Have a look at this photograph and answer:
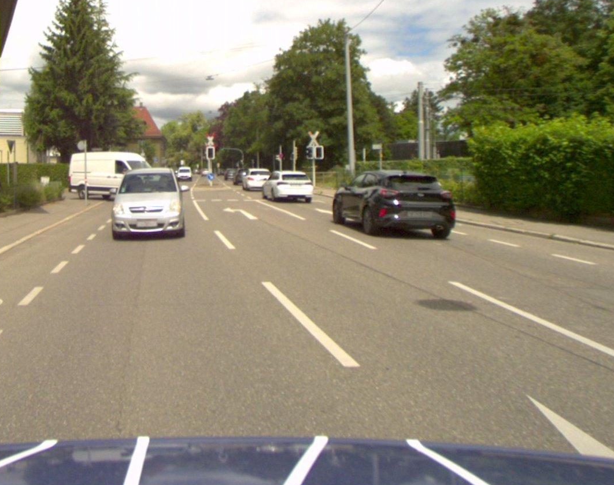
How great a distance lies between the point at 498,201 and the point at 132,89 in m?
34.9

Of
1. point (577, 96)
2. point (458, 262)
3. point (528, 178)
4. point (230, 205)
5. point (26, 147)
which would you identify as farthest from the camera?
point (26, 147)

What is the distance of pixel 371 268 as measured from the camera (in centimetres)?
914

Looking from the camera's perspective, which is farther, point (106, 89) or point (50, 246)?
point (106, 89)

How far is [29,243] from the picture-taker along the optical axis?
1122cm

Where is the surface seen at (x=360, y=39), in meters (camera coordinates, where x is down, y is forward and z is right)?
(-21.24, 57.19, 4.93)

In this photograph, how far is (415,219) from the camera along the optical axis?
12081 millimetres

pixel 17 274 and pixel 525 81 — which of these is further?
pixel 525 81

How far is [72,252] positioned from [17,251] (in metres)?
1.28

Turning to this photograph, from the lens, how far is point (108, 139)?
3866 centimetres

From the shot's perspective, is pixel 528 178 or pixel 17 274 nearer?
pixel 17 274

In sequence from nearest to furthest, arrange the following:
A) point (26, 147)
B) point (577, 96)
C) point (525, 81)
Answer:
point (525, 81) < point (577, 96) < point (26, 147)

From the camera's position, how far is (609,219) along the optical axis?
15.6 meters

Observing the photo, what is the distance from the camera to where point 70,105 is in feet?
114

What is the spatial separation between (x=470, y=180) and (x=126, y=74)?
33718 mm

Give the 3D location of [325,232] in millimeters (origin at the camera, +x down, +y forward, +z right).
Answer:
(-268, 13685, 249)

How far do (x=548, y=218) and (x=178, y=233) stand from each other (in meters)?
10.8

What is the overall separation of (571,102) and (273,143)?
2872 centimetres

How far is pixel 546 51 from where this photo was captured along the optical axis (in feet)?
177

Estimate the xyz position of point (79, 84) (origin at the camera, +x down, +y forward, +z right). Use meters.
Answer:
(-12.24, 37.22, -17.71)

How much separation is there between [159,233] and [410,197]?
523 cm

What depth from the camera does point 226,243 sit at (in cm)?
1113

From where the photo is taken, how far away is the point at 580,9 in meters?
65.5
